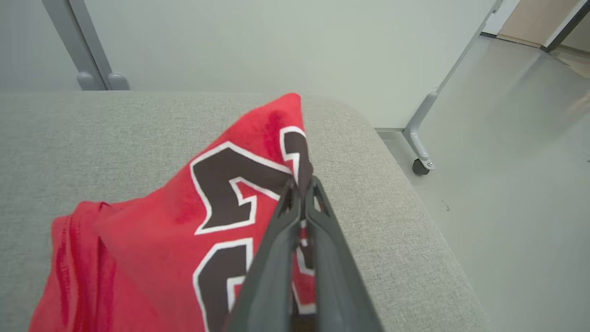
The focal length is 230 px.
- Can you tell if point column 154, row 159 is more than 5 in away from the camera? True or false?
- true
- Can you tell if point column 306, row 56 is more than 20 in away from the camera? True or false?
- true
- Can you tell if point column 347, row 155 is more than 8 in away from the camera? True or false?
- true
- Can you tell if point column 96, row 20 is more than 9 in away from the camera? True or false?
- true
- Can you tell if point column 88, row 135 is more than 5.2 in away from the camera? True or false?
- true
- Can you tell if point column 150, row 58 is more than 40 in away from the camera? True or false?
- false
